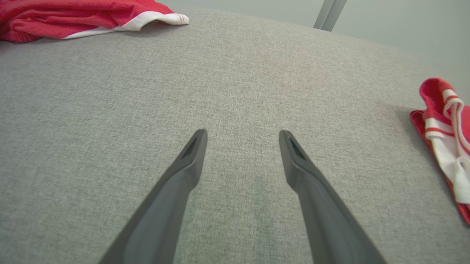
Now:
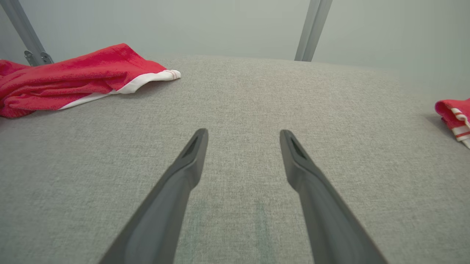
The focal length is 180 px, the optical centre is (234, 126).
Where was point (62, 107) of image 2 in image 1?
[67, 36]
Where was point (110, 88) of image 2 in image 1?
[115, 22]
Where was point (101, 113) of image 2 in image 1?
[105, 46]
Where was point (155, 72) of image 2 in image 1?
[163, 13]
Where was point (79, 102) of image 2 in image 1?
[84, 34]
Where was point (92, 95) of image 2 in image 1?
[97, 29]
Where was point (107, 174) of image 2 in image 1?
[105, 99]
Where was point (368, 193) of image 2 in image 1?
[361, 150]
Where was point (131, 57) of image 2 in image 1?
out of view
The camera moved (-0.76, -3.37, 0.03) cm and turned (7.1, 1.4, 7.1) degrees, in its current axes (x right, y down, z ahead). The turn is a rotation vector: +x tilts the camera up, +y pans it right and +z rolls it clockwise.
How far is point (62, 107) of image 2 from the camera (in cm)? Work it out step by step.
Match in image 1: (67, 36)
Lens distortion: too large to triangulate
Estimated depth ≈ 21.4 cm
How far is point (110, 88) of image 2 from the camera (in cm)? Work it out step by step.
Match in image 1: (115, 22)
Lens distortion: small
With the camera's turn undone = (115, 22) rotated by (-7.1, -1.4, -7.1) degrees = (105, 63)
Parallax in y = 63 − 88 = -25 px
Pixels from centre = 63 − 126 = -63 px
Depth = (focal length × move down − pixels from centre × move ahead) ÷ parallax = (180 × (-3.37) − (-63) × 0.03) ÷ (-25) = (-606.6 − (-1.89)) ÷ (-25) = -604.71 ÷ (-25) = 24.2 cm
